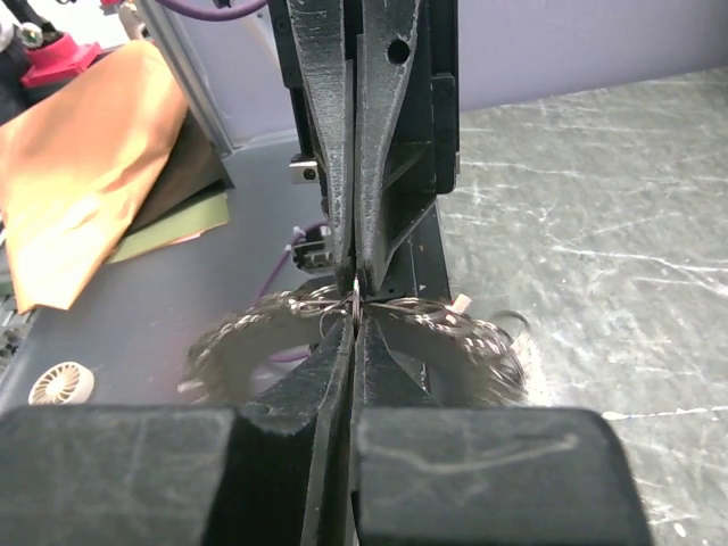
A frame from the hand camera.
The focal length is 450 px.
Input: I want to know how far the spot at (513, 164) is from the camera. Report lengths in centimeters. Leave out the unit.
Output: 60.8
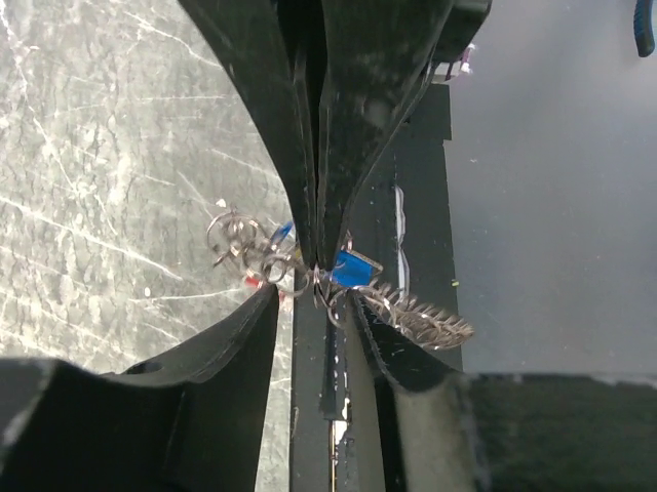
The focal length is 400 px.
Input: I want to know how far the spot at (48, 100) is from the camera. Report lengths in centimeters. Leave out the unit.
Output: 40.3
